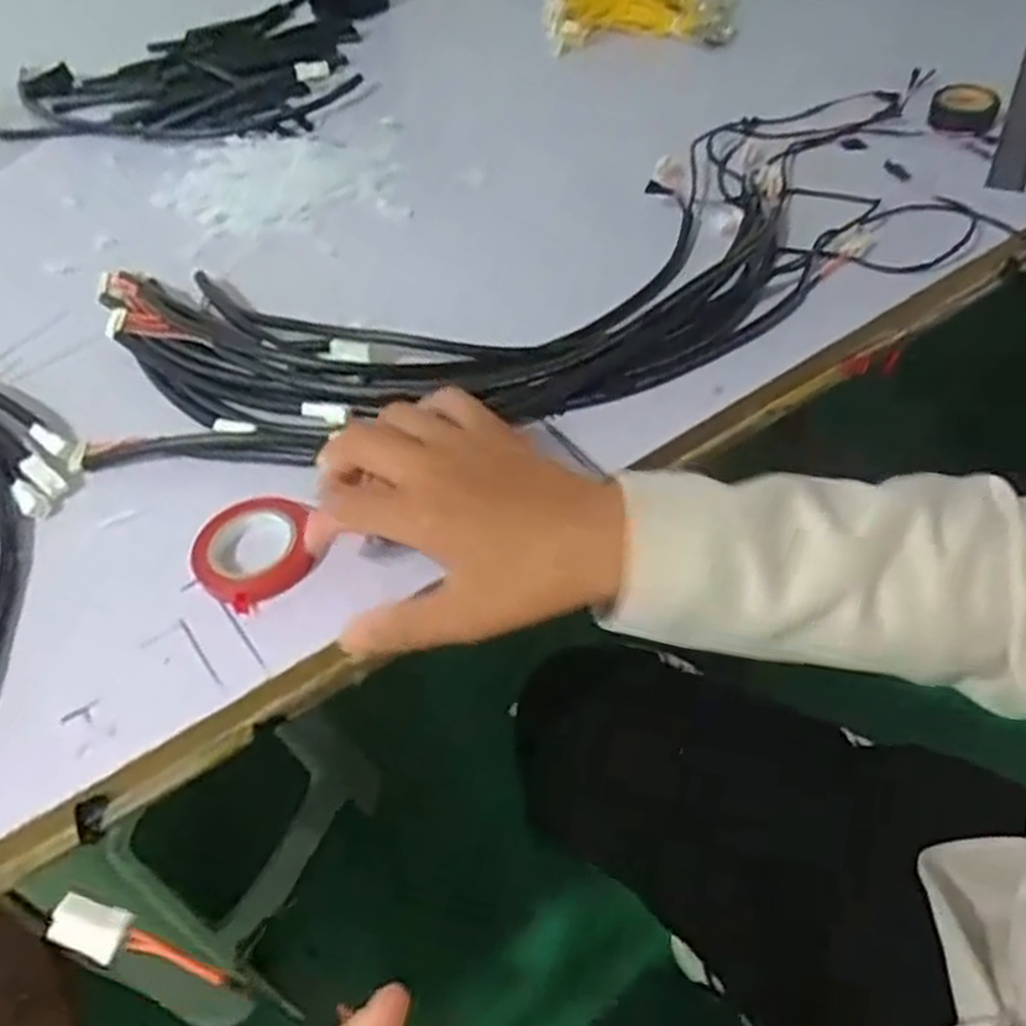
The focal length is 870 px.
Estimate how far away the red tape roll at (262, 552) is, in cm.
43.2
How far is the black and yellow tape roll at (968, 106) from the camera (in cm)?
64.6
